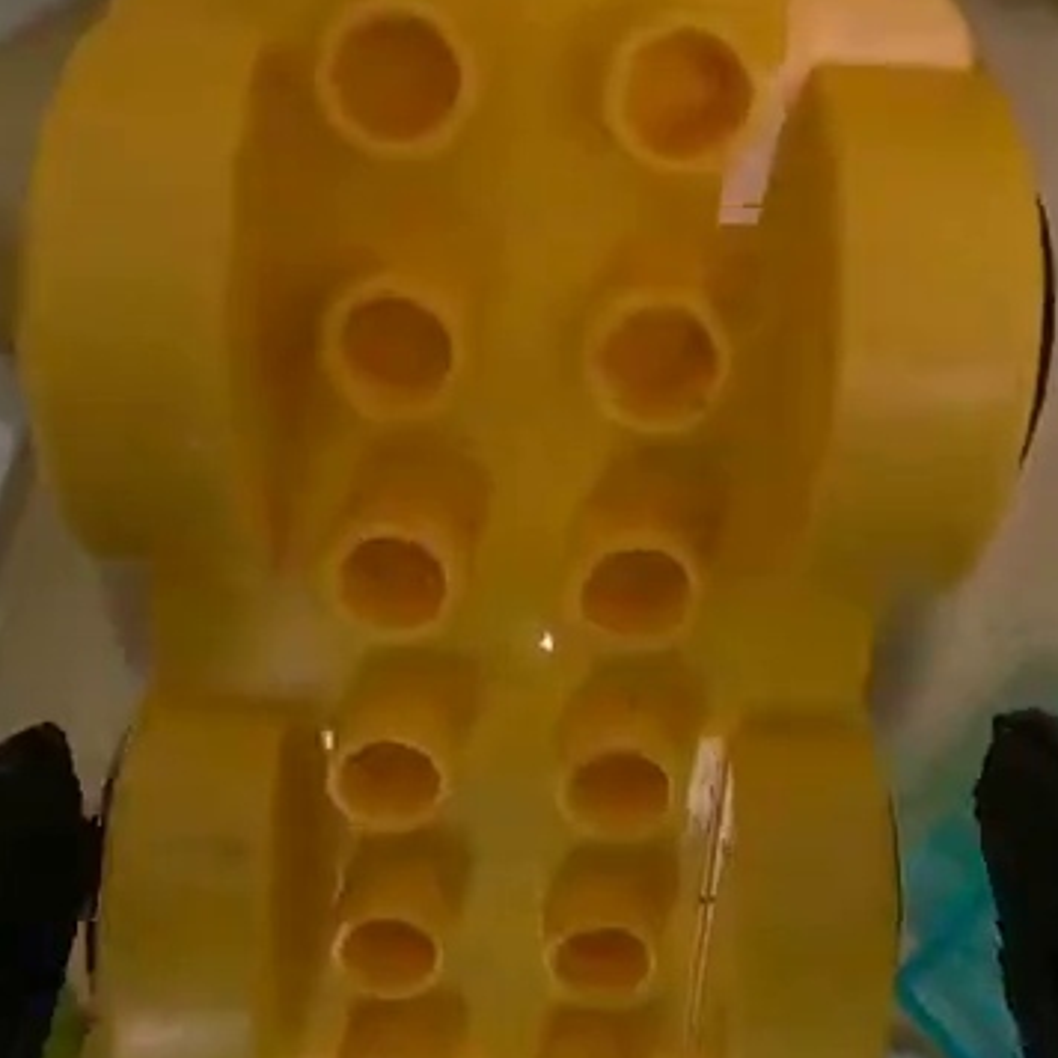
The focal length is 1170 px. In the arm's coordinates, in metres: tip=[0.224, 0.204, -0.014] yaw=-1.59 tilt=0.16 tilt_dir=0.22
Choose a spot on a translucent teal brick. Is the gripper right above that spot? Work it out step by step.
Translucent teal brick: at (958, 967)
Going straight down, the gripper lands at: (536, 782)
Error right in the image ≈ 0.042 m
Error up in the image ≈ -0.029 m
Image right, in the arm's axes = (cos(yaw), sin(yaw)) = (cos(-1.59), sin(-1.59)) = (-0.019, -1.000)
Image up, in the arm's axes = (-sin(yaw), cos(yaw)) = (1.000, -0.019)
Move = error right · image right + error up · image up = 0.042 · (-0.019, -1.000) + (-0.029) · (1.000, -0.019) = (-0.030, -0.041) m
New position = tip + move = (0.224, 0.204) + (-0.030, -0.041) = (0.194, 0.163) m
Length of the move = √((-0.030)² + (-0.041)²) = 0.051 m
Lined up (within 0.02 m)? 0.051 ≥ 0.02, so no
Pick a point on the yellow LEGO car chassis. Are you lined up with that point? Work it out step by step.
Yellow LEGO car chassis: at (506, 384)
Going straight down, the gripper lands at: (536, 782)
Error right in the image ≈ -0.001 m
Error up in the image ≈ 0.038 m
Image right, in the arm's axes = (cos(yaw), sin(yaw)) = (cos(-1.59), sin(-1.59)) = (-0.019, -1.000)
Image up, in the arm's axes = (-sin(yaw), cos(yaw)) = (1.000, -0.019)
Move = error right · image right + error up · image up = -0.001 · (-0.019, -1.000) + 0.038 · (1.000, -0.019) = (0.038, 0.000) m
New position = tip + move = (0.224, 0.204) + (0.038, 0.000) = (0.262, 0.204) m
Length of the move = √(0.038² + 0.000²) = 0.038 m
Lined up (within 0.02 m)? 0.038 ≥ 0.02, so no
